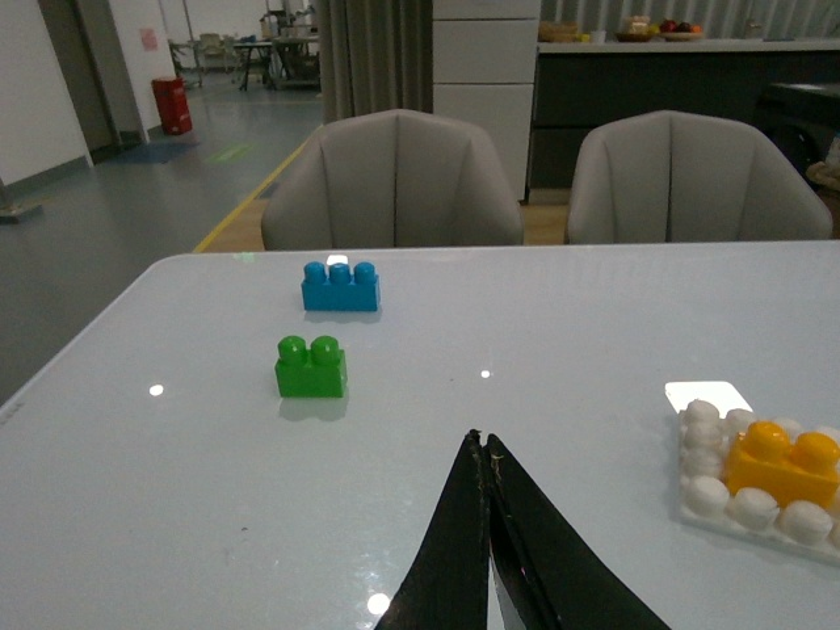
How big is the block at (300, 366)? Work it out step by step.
True size ≈ 6.7 cm
Endpoints: (276, 366), (345, 366)
Size in pixels = 345 - 276 = 69 px
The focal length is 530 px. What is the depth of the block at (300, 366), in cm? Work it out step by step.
Distance = focal length · true size / size in pixels = 530 · 6.7 / 69 = 51.5 cm
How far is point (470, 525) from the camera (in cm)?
7.4
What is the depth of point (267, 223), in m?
0.965
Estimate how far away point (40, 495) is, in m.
0.430
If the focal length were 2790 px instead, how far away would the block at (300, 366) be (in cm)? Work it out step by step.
Distance = focal length · true size / size in pixels = 2790 · 6.7 / 69 = 270.9 cm
